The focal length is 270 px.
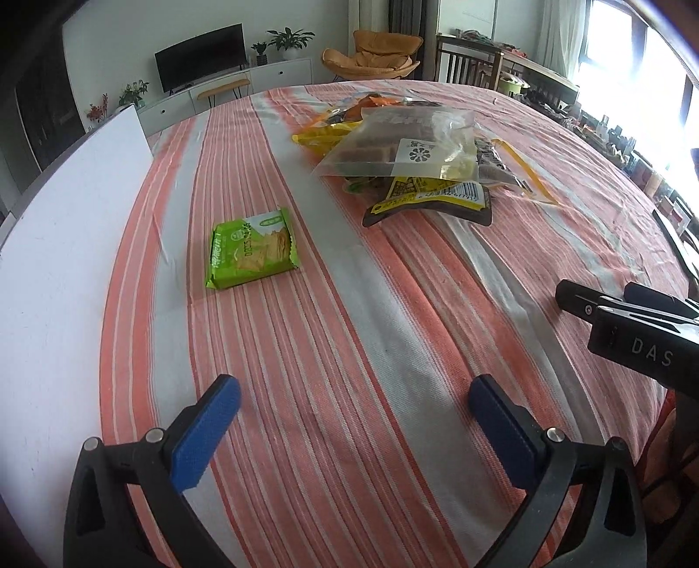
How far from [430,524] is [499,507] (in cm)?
3.2

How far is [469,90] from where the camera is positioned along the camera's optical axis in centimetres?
47.4

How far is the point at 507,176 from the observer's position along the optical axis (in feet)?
0.56

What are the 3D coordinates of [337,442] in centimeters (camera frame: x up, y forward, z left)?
(-5.7, 9.8, 0.6)

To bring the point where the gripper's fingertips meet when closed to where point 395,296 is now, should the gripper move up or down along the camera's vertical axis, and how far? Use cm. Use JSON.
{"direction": "up", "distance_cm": 3.7}

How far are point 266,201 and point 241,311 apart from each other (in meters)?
0.10

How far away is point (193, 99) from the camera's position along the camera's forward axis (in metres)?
1.61

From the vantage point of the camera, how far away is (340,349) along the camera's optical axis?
0.396 ft

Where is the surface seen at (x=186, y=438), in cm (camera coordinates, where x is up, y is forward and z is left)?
(-4.1, 6.2, 5.0)

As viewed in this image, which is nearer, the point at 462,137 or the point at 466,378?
the point at 466,378

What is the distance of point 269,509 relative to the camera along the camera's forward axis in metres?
0.08

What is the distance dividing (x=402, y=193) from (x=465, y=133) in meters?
0.08

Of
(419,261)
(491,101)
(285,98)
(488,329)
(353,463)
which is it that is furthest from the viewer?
(491,101)

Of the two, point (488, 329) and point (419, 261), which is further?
point (419, 261)

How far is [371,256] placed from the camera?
0.15 m

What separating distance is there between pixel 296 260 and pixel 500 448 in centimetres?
13.3

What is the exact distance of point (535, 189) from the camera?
192 mm

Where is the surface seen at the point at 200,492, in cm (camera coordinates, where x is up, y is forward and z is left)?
(-8.4, 8.1, 6.7)

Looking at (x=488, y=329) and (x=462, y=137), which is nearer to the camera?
(x=488, y=329)

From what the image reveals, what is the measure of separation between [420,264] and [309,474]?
0.393ft

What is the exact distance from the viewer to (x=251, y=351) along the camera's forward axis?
11.9cm

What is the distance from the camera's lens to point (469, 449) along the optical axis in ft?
0.31

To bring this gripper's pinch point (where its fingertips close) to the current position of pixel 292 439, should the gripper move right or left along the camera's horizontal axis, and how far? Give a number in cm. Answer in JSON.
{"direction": "left", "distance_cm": 2.4}

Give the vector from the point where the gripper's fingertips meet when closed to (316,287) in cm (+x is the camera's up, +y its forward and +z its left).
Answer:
(4.2, 0.9, 1.9)

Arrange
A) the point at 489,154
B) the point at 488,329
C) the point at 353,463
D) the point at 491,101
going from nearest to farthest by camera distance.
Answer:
1. the point at 353,463
2. the point at 488,329
3. the point at 489,154
4. the point at 491,101

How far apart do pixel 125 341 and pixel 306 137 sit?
212 mm

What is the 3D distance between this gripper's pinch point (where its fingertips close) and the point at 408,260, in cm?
6.9
